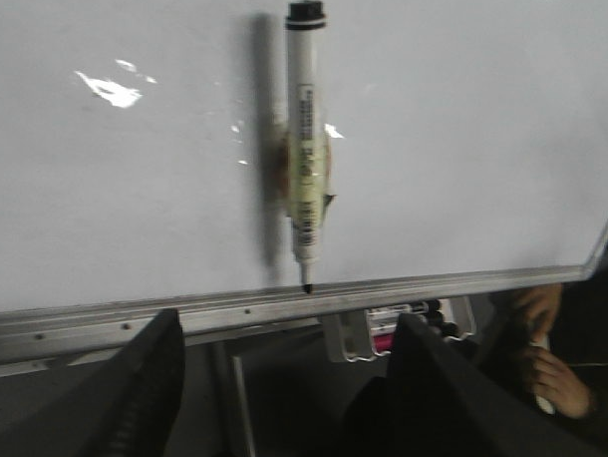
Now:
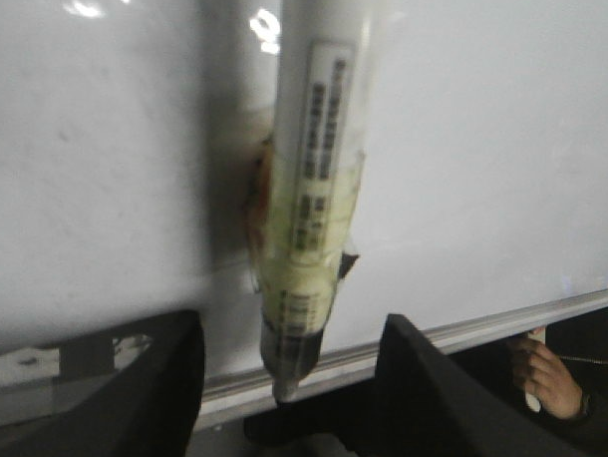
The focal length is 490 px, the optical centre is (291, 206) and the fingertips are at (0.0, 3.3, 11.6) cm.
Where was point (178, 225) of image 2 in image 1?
[247, 181]
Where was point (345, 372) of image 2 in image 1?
[347, 300]
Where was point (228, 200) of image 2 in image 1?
[269, 170]
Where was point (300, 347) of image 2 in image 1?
[310, 235]
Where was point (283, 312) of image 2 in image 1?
[299, 215]
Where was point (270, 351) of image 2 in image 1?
[296, 244]
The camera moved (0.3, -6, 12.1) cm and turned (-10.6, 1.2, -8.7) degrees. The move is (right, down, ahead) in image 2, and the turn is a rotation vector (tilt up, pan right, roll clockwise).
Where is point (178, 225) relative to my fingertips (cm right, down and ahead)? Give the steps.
In image 1: (247, 181)
Lens distortion: small
Corrected for the turn = (247, 181) rotated by (10.6, -1.2, 8.7) degrees = (247, 81)
Disparity in y = 81 - 225 = -144 px
Pixels from centre = 81 - 206 = -125 px
Depth = (focal length * move down - pixels from centre * move ahead) / disparity = (490 * (-6) - (-125) * 12.1) / (-144) = (-2940 - (-1512.5)) / (-144) = -1427.5 / (-144) = 9.9 cm
Right of the camera = (x - centre x) * depth / focal length = (178 - 291) * 9.9 / 490 = -2.3 cm
Down from the camera = (y - centre y) * depth / focal length = (225 - 206) * 9.9 / 490 = 0.4 cm
Offset = (right, down, depth) - fingertips = (-2.3, 0.4, 9.9) - (0.0, 3.3, 11.6) = (-2.3, -2.9, -1.7) cm
Between the fingers? no
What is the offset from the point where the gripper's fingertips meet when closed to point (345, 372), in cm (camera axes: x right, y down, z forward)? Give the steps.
In image 1: (347, 300)
Lens distortion: small
Corrected for the turn = (347, 300) rotated by (10.6, -1.2, 8.7) degrees = (328, 215)
Disparity in y = 215 - 372 = -157 px
Pixels from centre = 215 - 206 = 9 px
Depth = (focal length * move down - pixels from centre * move ahead) / disparity = (490 * (-6) - 9 * 12.1) / (-157) = (-2940 - 108.9) / (-157) = -3048.9 / (-157) = 19.4 cm
Right of the camera = (x - centre x) * depth / focal length = (345 - 291) * 19.4 / 490 = 2.1 cm
Down from the camera = (y - centre y) * depth / focal length = (372 - 206) * 19.4 / 490 = 6.6 cm
Offset = (right, down, depth) - fingertips = (2.1, 6.6, 19.4) - (0.0, 3.3, 11.6) = (2.1, 3.3, 7.8) cm
Between the fingers? no
